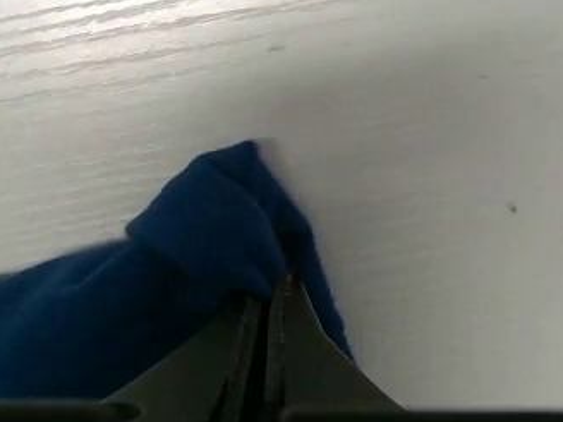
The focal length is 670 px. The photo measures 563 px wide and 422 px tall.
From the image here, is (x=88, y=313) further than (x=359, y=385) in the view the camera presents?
Yes

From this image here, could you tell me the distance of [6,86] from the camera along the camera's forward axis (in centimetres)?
14.8

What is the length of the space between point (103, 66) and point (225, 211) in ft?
0.137

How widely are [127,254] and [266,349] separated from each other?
60 mm

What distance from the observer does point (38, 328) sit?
155 mm

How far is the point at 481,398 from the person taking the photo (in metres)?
0.172

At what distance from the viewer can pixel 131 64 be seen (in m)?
0.148

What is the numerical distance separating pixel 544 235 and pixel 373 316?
4.7 cm

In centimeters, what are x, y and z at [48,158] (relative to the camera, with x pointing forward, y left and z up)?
(15.2, 5.2, 1.2)

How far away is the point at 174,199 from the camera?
0.496ft

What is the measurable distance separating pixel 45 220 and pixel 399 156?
8.3 centimetres

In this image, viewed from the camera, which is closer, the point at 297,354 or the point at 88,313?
the point at 297,354

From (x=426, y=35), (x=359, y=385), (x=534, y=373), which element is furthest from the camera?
(x=534, y=373)

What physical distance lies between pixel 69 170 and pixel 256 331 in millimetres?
68

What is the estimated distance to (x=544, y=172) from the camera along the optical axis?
159 mm

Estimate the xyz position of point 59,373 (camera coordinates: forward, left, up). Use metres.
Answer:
(0.157, 0.052, -0.038)

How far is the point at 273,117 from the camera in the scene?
153 millimetres

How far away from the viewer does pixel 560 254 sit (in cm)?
16.4

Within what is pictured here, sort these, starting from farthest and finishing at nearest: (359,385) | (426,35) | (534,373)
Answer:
1. (534,373)
2. (426,35)
3. (359,385)

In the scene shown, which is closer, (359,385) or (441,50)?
(359,385)

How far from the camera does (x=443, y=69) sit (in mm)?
152

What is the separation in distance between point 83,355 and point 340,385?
90 millimetres

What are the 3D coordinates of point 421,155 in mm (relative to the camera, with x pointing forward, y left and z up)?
(157, -33, 13)
